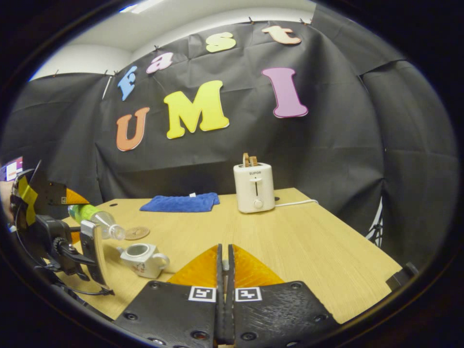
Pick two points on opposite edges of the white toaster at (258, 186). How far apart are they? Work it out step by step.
Physical size ≈ 12.3 cm
Opposite edges: (236, 189), (273, 185)
Size in the image = √((273 - 236)² + (189 - 185)²) = 37 px
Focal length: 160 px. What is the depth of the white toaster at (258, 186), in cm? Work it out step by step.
Depth = focal length · physical size / size in the image = 160 · 12.3 / 37 = 53.2 cm
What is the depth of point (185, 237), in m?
0.40
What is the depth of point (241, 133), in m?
0.71
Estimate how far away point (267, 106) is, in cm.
63.4
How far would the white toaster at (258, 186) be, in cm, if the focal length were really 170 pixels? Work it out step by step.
Depth = focal length · physical size / size in the image = 170 · 12.3 / 37 = 56.5 cm
